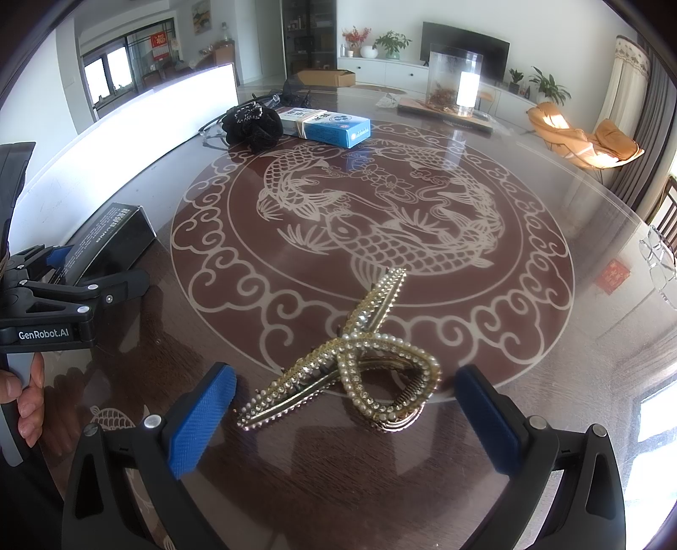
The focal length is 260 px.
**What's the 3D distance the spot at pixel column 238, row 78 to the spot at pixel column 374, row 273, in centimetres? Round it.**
approximately 468 cm

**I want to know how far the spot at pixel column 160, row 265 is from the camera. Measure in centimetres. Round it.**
approximately 15 cm

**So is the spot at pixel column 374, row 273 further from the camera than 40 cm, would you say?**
no

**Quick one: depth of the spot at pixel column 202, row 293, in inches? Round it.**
approximately 5 in

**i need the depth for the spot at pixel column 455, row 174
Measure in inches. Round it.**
approximately 9 in

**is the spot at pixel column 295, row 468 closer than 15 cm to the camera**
yes

